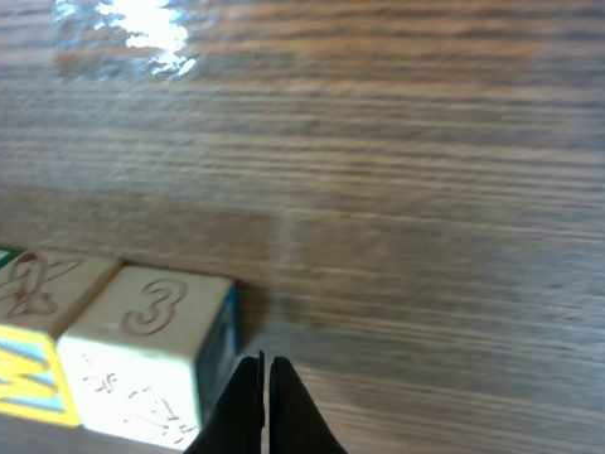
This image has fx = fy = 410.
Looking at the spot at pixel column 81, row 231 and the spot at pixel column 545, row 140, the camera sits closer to the spot at pixel column 545, row 140.
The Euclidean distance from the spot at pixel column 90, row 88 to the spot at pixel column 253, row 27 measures 4 cm.
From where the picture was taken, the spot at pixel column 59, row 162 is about 9 cm away.
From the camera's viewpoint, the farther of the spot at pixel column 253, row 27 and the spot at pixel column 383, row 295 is the spot at pixel column 383, row 295.
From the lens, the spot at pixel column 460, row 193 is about 8 cm away.
